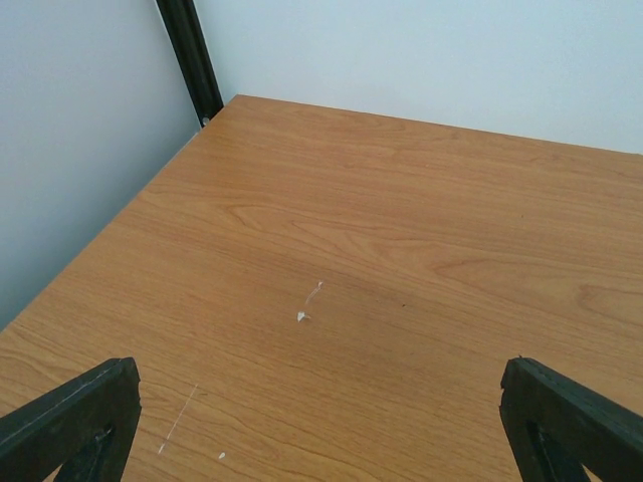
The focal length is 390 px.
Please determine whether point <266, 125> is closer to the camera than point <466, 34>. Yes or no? no
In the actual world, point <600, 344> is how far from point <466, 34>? 0.295 meters
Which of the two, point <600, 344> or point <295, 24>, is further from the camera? point <295, 24>
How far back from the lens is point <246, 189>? 0.403 meters
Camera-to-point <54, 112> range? 0.371 meters
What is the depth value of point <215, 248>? 0.354 meters
